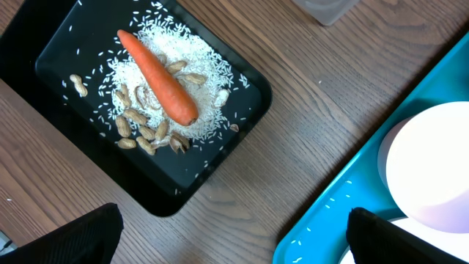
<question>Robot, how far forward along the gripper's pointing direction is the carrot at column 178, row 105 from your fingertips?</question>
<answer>The approach depth from the fingertips to the carrot at column 178, row 105 is about 15.8 centimeters.</answer>
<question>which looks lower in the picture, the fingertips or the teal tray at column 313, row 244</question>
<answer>In the picture, the teal tray at column 313, row 244 appears lower than the fingertips.</answer>
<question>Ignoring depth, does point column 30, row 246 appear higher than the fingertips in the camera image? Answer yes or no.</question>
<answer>No.</answer>
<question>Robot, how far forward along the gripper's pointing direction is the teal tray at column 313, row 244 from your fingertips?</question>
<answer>The approach depth from the fingertips to the teal tray at column 313, row 244 is about 12.0 centimeters.</answer>
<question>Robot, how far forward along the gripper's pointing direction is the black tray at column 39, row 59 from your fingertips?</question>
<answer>The approach depth from the fingertips to the black tray at column 39, row 59 is about 23.5 centimeters.</answer>
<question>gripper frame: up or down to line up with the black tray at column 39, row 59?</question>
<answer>To aim directly at the black tray at column 39, row 59, the end effector must shift, in its own frame, up.</answer>
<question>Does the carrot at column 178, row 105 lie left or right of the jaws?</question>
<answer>For alignment with the carrot at column 178, row 105, the direction of travel is left.</answer>
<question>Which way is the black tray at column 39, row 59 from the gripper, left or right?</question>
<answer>The black tray at column 39, row 59 is positioned to the gripper's left.</answer>
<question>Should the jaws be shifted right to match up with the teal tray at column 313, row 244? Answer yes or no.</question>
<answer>Yes</answer>
